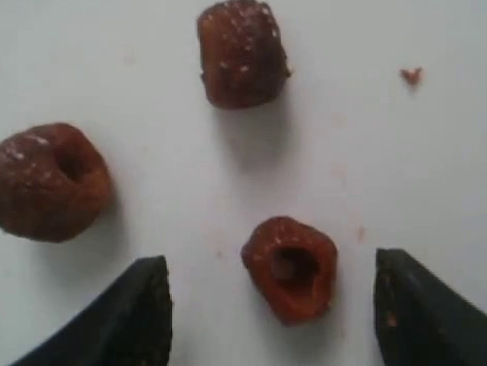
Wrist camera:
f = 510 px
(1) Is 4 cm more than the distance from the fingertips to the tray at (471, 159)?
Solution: No.
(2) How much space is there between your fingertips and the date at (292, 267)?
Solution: 12 mm.
